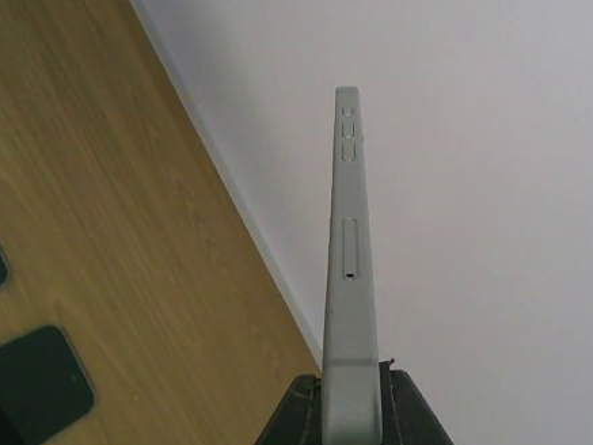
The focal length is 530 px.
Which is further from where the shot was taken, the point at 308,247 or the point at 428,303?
the point at 308,247

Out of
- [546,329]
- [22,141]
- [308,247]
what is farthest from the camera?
[308,247]

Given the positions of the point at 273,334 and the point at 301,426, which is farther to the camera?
the point at 273,334

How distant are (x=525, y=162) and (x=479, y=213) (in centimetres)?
6.5

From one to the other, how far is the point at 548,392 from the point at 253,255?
338mm

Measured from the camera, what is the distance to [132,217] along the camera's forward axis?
48.5 centimetres

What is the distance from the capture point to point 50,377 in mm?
379

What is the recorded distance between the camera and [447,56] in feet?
1.487

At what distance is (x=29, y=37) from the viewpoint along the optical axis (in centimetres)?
46.5

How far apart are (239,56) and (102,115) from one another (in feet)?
0.504

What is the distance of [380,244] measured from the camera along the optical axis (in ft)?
1.818

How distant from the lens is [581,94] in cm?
40.9

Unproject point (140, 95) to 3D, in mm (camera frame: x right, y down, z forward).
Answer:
(-153, -125, 539)

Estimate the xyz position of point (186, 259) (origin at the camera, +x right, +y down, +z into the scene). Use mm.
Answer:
(-103, 35, 516)

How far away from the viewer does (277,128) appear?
568mm

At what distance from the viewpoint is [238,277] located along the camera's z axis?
561 mm

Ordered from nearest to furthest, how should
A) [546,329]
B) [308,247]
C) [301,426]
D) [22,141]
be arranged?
[301,426], [22,141], [546,329], [308,247]

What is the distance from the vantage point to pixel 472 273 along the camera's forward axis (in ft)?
1.680

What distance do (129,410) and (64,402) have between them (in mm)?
58

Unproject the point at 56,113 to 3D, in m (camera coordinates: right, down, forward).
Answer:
(-0.199, -0.091, 0.461)

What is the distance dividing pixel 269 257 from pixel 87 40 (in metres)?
0.287

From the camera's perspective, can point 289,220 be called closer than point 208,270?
No

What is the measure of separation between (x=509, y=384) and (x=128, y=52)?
1.693ft
